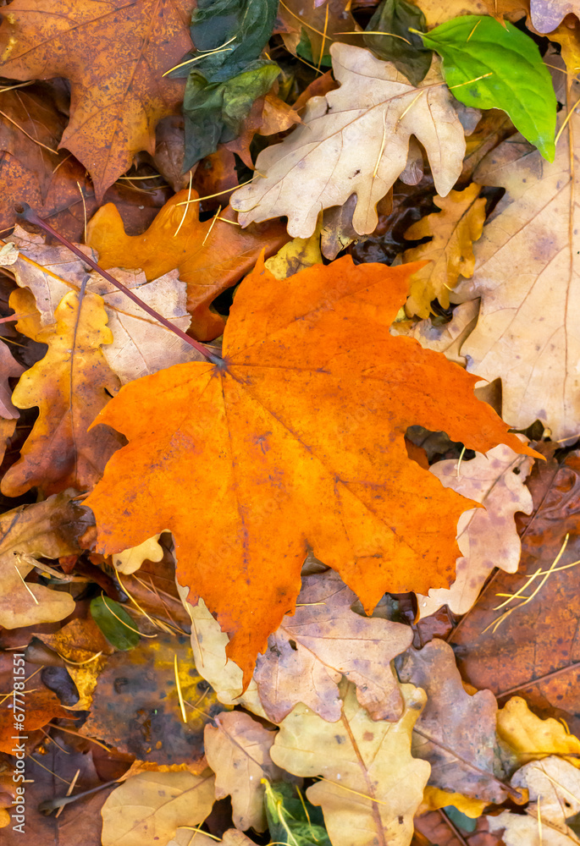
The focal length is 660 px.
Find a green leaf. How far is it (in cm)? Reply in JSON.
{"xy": [499, 74], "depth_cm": 23.4}
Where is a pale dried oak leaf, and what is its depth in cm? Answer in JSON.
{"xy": [355, 145], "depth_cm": 23.8}
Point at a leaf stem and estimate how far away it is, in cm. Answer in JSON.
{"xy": [88, 260], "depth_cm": 24.5}
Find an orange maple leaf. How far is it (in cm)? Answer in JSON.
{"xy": [295, 453], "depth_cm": 22.2}
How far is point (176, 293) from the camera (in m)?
0.242
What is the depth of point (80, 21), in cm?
23.5
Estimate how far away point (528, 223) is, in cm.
25.2
